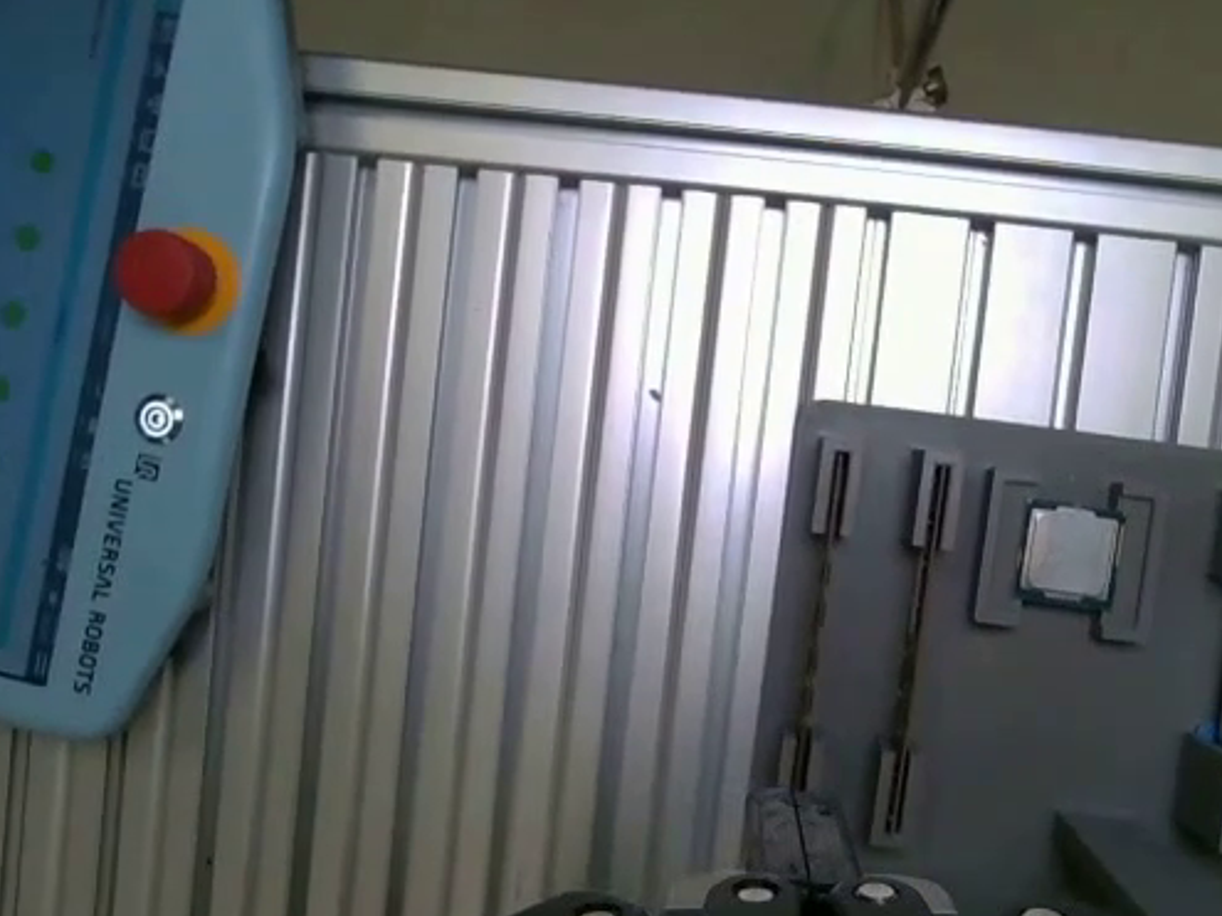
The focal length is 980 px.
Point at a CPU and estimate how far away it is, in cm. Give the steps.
Pixel: (1067, 554)
Edges: (1061, 603), (1077, 506)
Size in the image = sqrt((1077 - 1061)**2 + (603 - 506)**2) = 98 px
True size ~ 3.6 cm
Depth = focal length * true size / size in the image = 980 * 3.6 / 98 = 36.0 cm
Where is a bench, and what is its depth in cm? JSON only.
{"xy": [527, 537], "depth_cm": 38.0}
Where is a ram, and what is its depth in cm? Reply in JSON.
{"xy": [917, 638], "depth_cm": 36.5}
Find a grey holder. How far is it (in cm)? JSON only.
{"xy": [1018, 734], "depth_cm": 36.9}
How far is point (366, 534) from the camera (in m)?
0.38
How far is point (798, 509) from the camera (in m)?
0.37
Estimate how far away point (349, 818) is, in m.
0.39
